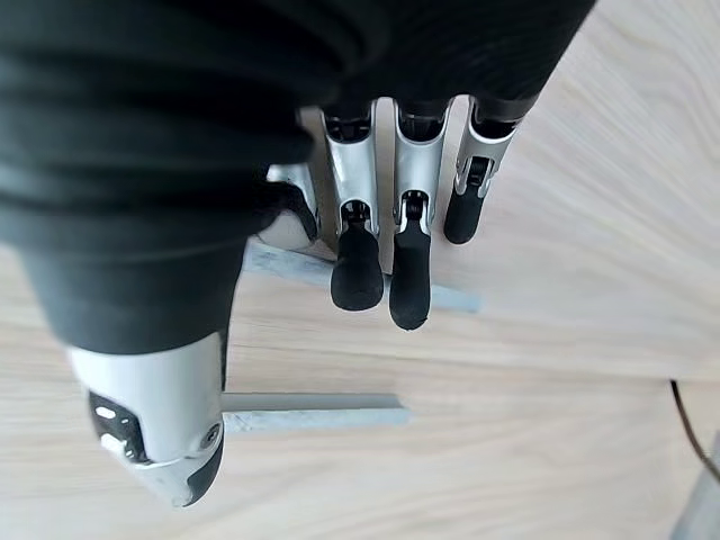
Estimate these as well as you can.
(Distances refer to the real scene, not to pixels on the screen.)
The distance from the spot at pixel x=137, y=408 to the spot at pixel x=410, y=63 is 7.8 centimeters.
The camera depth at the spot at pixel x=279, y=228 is 11.8 centimeters.
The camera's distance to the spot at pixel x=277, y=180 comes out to 11.5 centimeters.
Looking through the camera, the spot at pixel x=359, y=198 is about 13.3 centimeters away.
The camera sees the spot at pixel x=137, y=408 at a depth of 6.1 centimeters.
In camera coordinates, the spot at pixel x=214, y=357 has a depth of 6.8 centimeters.
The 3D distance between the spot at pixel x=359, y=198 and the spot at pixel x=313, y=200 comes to 1.7 centimeters.
